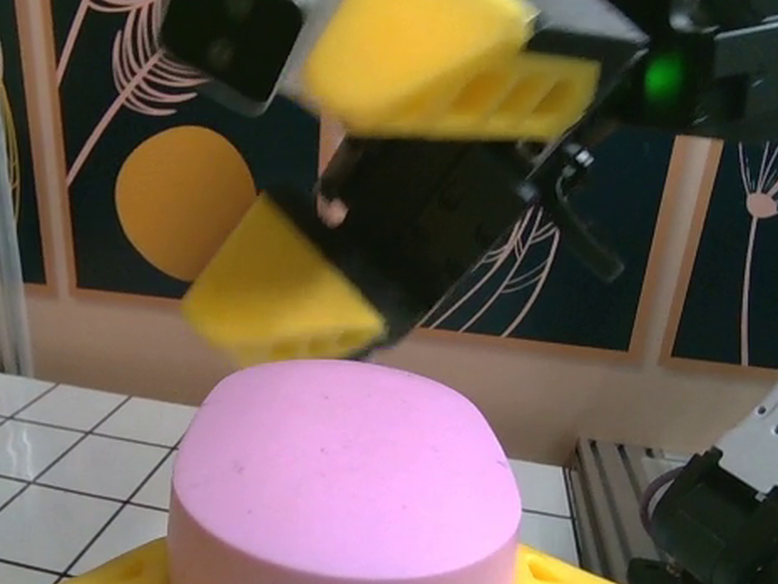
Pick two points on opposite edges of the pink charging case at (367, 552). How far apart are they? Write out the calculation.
Physical size ≈ 3.5 cm
Opposite edges: (168, 537), (513, 564)
Size in the image = √((513 − 168)² + (564 − 537)²) = 346 px
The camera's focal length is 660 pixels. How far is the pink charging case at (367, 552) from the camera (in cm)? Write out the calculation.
Depth = focal length × physical size ÷ size in the image = 660 × 3.5 ÷ 346 = 6.7 cm
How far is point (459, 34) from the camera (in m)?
0.11
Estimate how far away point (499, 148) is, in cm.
18.6
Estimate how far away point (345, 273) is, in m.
0.21
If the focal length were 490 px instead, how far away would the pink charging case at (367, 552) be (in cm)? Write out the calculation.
Depth = focal length × physical size ÷ size in the image = 490 × 3.5 ÷ 346 = 5.0 cm
